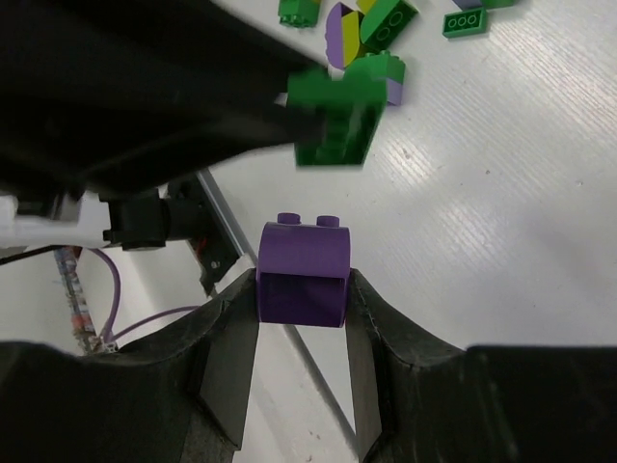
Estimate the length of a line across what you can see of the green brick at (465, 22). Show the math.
True size ≈ 3.5 cm
Endpoints: (443, 27), (487, 19)
Size in pixels = √((487 − 443)² + (27 − 19)²) = 45 px
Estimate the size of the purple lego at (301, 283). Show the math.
True size ≈ 3.7 cm
Endpoints: (299, 324), (306, 224)
Size in pixels = √((306 − 299)² + (324 − 224)²) = 100 px
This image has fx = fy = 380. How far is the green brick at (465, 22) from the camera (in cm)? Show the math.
Distance = focal length × true size ÷ size in pixels = 380 × 3.5 ÷ 45 = 29.6 cm
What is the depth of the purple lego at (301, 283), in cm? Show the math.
Distance = focal length × true size ÷ size in pixels = 380 × 3.7 ÷ 100 = 14.1 cm
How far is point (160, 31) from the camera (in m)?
0.098
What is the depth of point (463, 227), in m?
0.319
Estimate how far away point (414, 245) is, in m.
0.351
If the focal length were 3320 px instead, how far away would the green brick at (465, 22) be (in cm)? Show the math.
Distance = focal length × true size ÷ size in pixels = 3320 × 3.5 ÷ 45 = 258.2 cm
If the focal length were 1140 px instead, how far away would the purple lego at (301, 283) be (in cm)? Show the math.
Distance = focal length × true size ÷ size in pixels = 1140 × 3.7 ÷ 100 = 42.2 cm
